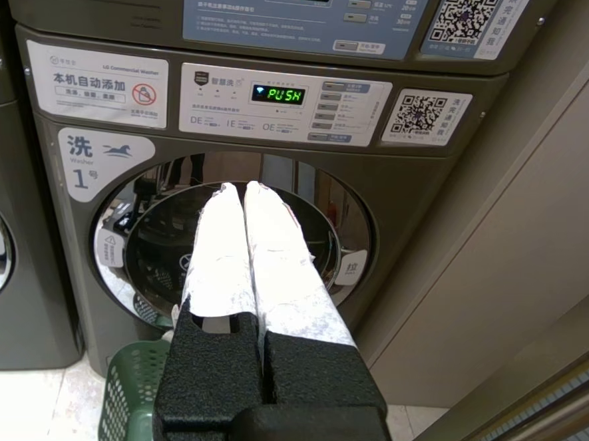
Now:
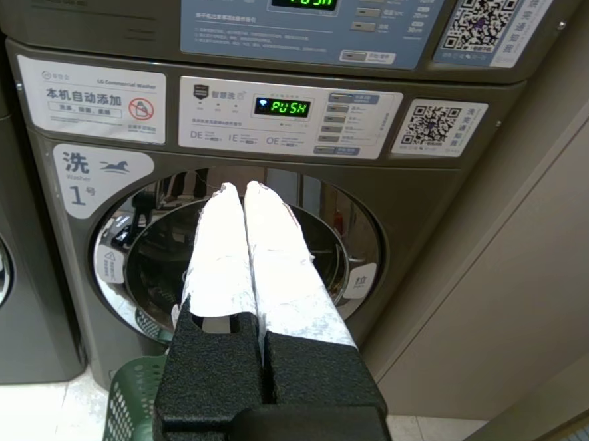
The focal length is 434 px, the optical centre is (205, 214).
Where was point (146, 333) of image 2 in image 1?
[143, 319]
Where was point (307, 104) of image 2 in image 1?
[302, 91]
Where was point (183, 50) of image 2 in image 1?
[185, 38]
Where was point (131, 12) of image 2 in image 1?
[137, 0]
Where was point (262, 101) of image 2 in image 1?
[259, 88]
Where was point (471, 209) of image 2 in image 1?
[457, 198]
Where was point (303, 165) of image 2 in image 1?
[297, 151]
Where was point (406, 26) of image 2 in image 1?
[395, 18]
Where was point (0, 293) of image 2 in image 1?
[1, 276]
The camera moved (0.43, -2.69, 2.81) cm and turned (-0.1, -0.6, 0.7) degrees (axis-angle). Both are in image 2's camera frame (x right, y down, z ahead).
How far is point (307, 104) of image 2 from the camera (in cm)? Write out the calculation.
Match in image 1: (302, 91)
Lens distortion: small
With the camera's turn undone = (302, 91) rotated by (0.1, 0.6, -0.7) degrees = (305, 89)
Shift in y = 89 - 104 = -15 px
Pixels from centre = 89 - 214 = -125 px
Depth = (focal length * move down - pixels from centre * move ahead) / shift = (434 * (-2.69) - (-125) * 2.81) / (-15) = (-1167.46 - (-351.25)) / (-15) = -816.21 / (-15) = 54.4 cm
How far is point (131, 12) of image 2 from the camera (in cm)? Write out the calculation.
Match in image 1: (137, 0)
Lens distortion: small
With the camera's turn undone = (137, 0) rotated by (0.1, 0.6, -0.7) degrees = (139, 0)
Shift in y = 0 - 12 = -12 px
Pixels from centre = 0 - 214 = -214 px
Depth = (focal length * move down - pixels from centre * move ahead) / shift = (434 * (-2.69) - (-214) * 2.81) / (-12) = (-1167.46 - (-601.34)) / (-12) = -566.12 / (-12) = 47.2 cm
